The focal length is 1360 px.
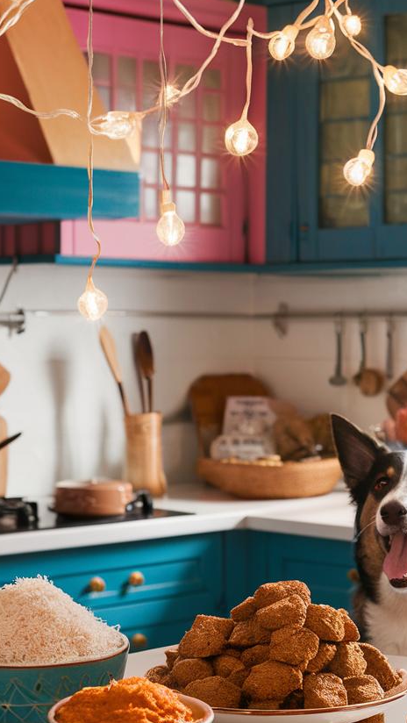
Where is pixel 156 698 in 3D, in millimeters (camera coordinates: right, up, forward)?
(-48, -340, 1359)

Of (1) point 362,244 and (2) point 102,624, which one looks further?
(1) point 362,244

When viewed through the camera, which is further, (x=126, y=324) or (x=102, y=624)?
(x=126, y=324)

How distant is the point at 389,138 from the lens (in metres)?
3.84

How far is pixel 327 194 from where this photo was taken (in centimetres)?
402

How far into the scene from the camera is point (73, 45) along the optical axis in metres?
3.57

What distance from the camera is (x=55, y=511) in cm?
356

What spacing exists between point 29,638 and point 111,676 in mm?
107

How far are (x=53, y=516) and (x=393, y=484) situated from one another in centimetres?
148

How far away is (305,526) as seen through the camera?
3480 mm

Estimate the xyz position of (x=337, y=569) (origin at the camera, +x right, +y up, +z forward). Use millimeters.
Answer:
(344, -533, 3465)

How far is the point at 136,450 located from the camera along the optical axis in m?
4.03

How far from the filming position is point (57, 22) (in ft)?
11.7

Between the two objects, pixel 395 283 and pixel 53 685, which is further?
pixel 395 283

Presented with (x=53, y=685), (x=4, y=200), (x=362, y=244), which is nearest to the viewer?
(x=53, y=685)

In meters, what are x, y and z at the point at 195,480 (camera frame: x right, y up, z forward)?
(-0.03, -0.39, 4.41)

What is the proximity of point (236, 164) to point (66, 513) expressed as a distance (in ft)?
4.21

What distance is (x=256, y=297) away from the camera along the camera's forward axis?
4.60 meters

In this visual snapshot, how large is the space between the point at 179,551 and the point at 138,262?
33.2 inches

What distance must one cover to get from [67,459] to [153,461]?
0.26 m

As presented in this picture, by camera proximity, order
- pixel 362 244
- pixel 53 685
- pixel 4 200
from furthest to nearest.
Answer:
pixel 362 244 → pixel 4 200 → pixel 53 685

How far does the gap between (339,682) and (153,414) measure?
2546mm

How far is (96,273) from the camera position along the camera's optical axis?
13.4 feet
